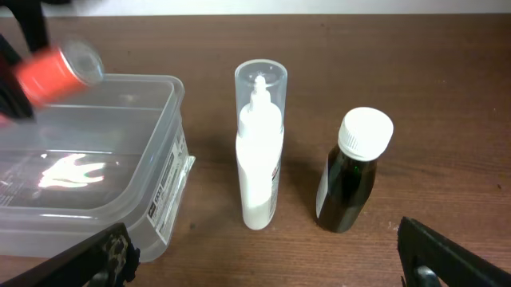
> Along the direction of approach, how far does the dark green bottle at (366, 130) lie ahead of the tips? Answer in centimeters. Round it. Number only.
7
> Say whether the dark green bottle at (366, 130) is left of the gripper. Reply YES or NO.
NO
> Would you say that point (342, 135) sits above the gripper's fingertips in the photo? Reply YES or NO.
YES
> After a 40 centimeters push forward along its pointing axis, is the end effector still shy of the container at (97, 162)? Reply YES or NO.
NO
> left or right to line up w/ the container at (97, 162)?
left
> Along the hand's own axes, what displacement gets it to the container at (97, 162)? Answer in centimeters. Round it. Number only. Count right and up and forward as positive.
[-17, -7, 18]
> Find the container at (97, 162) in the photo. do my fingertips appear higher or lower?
lower
